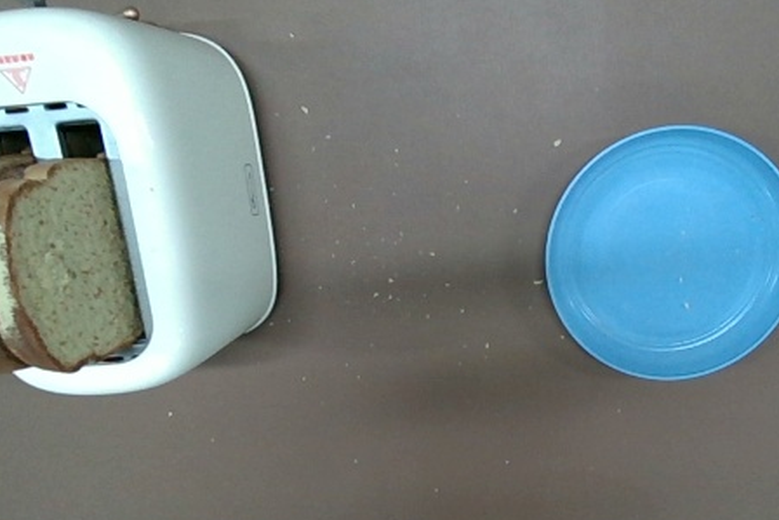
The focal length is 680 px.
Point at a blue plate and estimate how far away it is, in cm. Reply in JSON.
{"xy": [677, 239], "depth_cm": 53.4}
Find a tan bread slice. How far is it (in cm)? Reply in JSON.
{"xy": [51, 240], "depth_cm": 33.9}
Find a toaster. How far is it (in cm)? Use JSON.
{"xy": [54, 82], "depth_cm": 36.2}
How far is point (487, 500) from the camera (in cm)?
60.0
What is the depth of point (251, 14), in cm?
50.3
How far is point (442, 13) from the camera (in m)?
0.501
